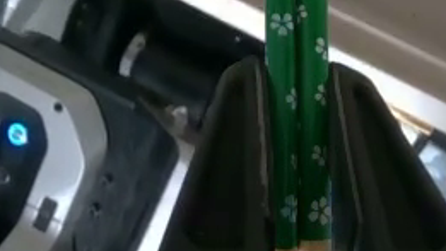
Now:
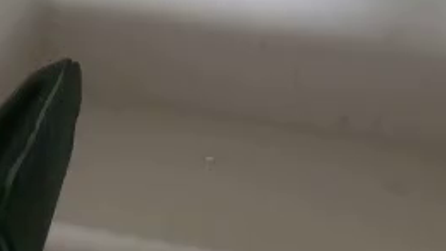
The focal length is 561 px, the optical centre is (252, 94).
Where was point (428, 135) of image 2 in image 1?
out of view
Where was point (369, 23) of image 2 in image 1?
out of view
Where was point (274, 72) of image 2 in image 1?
out of view
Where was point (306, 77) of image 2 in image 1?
out of view
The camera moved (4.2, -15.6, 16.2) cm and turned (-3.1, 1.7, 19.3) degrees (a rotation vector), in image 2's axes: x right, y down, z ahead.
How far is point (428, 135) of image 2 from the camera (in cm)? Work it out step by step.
Match in image 1: out of view, so can't triangulate
Depth ~ 35.1 cm
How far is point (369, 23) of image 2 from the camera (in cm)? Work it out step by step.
Match in image 1: out of view, so can't triangulate
Depth ~ 33.2 cm
